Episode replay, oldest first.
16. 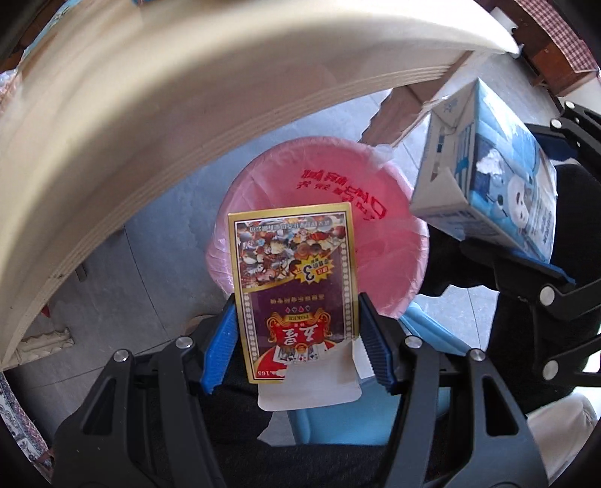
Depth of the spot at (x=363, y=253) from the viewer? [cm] Roughly 43.4 cm.
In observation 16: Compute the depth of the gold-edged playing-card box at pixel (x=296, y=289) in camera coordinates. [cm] Roughly 10.3 cm.
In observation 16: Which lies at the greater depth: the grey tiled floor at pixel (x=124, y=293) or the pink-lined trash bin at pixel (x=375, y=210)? The grey tiled floor.
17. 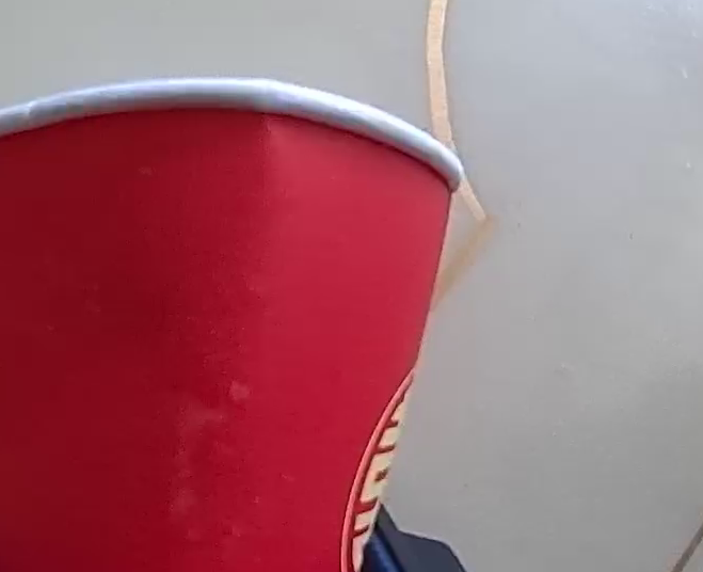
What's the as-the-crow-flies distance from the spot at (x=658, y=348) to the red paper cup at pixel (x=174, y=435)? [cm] Roughly 14.0 cm.
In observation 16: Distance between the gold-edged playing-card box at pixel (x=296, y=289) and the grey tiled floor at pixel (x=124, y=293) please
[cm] Roughly 64.3 cm.
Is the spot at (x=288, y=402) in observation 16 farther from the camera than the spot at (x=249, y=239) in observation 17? Yes.
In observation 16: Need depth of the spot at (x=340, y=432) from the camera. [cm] Roughly 24.4 cm.
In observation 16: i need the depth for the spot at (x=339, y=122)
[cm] Roughly 57.1 cm.
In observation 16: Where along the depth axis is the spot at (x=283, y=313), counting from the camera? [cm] Roughly 10.2 cm.
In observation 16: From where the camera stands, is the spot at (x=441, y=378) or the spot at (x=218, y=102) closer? The spot at (x=441, y=378).
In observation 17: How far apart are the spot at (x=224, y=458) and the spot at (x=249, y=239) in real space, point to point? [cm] Roughly 2.4 cm.
